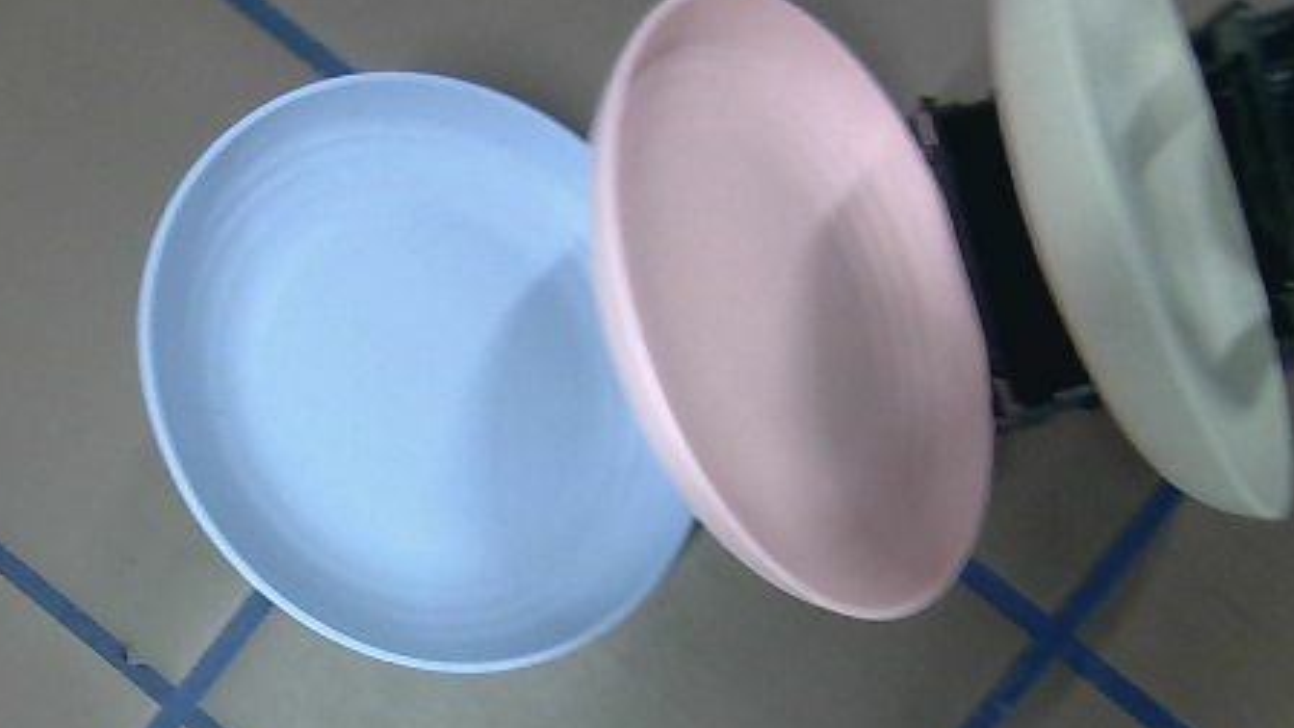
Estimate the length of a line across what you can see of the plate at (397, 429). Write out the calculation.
Physical span ≈ 19.0 cm
Edges: (312, 84), (475, 669)
Span in pixels = √((475 - 312)² + (669 - 84)²) = 607 px
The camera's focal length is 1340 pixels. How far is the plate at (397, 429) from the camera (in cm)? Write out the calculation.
Distance = focal length · physical span / span in pixels = 1340 · 19.0 / 607 = 41.9 cm
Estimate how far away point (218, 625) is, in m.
0.467
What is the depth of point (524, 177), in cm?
43.1
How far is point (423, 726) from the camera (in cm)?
46.2
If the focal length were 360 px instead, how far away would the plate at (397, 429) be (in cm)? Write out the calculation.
Distance = focal length · physical span / span in pixels = 360 · 19.0 / 607 = 11.3 cm
